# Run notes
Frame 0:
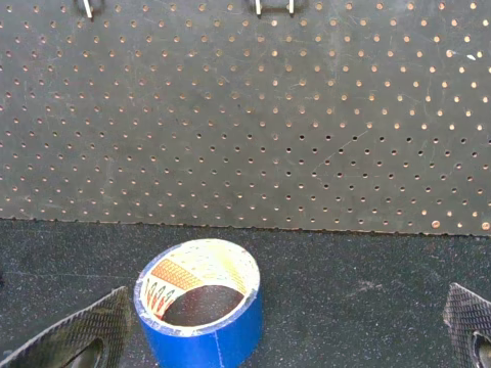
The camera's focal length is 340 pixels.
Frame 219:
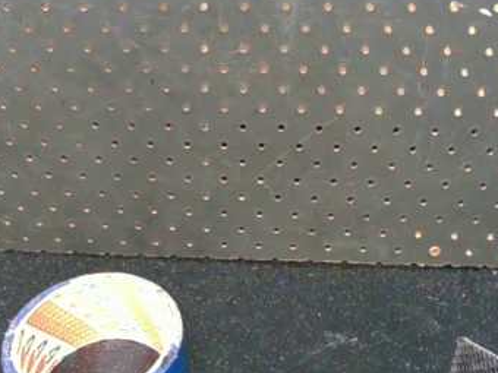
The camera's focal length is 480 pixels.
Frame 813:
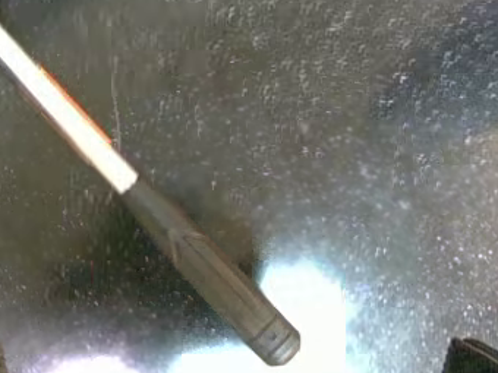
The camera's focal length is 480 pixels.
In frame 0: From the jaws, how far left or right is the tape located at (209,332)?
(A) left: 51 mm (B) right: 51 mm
A
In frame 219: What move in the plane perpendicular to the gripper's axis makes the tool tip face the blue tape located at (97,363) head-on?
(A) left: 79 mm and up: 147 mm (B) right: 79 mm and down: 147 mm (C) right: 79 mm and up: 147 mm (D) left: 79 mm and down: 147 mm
D
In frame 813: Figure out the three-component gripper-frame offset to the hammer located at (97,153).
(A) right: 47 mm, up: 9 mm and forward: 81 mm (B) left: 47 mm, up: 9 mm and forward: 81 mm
B
